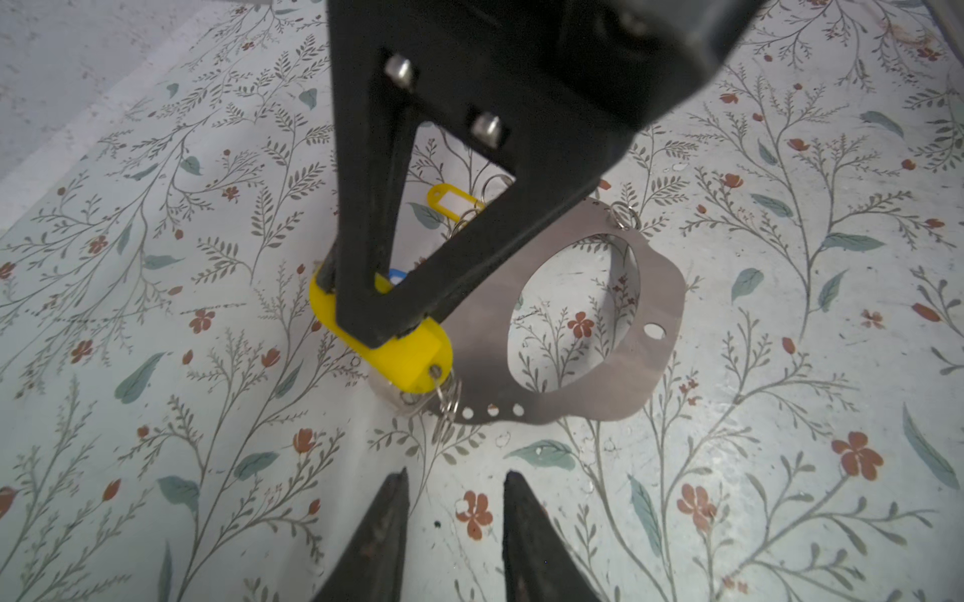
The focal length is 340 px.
**Question:** sideways offset the yellow plastic tag near (412, 359) vs gripper
Measure in mm. Roughly is fine. Reply in plain English.
**Answer:** Seen from the wrist camera, the yellow plastic tag near (412, 359) is offset from the fingertips by 11 mm to the left.

**Question:** To aim the TCP right at the yellow plastic tag near (412, 359), is that up or down in the image? Reply in plain English.
**Answer:** To aim directly at the yellow plastic tag near (412, 359), the end effector must shift, in its own camera frame, up.

**Question:** Report the distance the yellow plastic tag near (412, 359) lies ahead of the fingertips along the gripper's heading. Measure in mm. Roughly is fine. Reply in plain English.
**Answer:** Depth-wise, along the approach, the yellow plastic tag near (412, 359) lies in front of the fingers by 19 mm.

